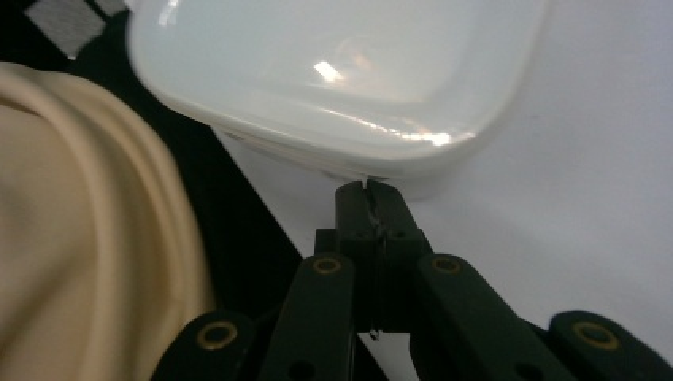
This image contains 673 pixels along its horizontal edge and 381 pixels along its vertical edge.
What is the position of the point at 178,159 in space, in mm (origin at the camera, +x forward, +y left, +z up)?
(233, 106, 21)

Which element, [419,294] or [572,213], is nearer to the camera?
[419,294]

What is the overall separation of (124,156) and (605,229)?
0.897 ft

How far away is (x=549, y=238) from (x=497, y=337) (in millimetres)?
95

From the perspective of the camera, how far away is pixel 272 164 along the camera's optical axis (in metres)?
0.174

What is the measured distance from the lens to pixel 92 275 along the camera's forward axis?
189 mm

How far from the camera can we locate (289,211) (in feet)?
0.546

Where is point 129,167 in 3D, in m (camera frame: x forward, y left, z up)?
(0.234, 0.141, 0.015)

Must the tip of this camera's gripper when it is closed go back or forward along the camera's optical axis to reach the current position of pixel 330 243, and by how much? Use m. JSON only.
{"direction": "back", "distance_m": 0.024}

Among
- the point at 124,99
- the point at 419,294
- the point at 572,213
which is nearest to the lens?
the point at 419,294

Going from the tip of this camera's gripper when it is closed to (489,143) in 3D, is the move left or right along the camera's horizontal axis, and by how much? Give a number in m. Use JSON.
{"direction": "right", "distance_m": 0.054}

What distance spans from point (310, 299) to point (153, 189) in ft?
0.673

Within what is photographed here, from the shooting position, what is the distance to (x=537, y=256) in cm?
12.8

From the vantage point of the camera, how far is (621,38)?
5.38 inches

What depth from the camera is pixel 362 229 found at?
82mm

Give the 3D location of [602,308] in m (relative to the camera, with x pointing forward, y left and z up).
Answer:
(0.120, -0.093, -0.042)

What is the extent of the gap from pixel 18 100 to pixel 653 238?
35.6 cm

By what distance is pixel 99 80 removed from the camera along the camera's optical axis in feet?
0.904

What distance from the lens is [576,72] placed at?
138mm

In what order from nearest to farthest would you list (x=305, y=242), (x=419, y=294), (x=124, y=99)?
1. (x=419, y=294)
2. (x=305, y=242)
3. (x=124, y=99)

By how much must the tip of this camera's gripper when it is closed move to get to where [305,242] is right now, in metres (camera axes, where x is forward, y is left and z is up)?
(0.048, 0.023, -0.018)

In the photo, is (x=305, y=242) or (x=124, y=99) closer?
(x=305, y=242)

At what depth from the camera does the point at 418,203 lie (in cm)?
13.4

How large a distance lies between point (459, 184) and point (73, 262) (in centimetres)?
20.3

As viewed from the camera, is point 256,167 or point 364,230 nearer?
point 364,230

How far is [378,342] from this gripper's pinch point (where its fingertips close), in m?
0.052

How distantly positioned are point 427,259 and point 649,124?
0.119 meters
